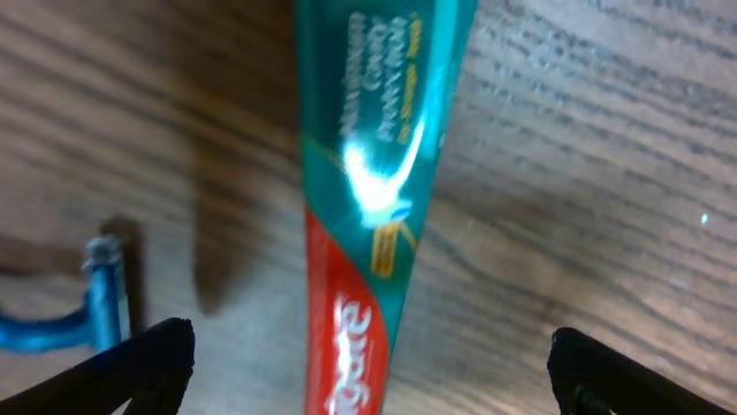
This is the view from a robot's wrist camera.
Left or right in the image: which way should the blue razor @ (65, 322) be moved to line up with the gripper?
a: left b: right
b: right
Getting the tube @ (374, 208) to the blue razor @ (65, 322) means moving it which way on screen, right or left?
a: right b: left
b: left
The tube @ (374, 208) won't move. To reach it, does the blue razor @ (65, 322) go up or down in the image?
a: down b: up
b: up
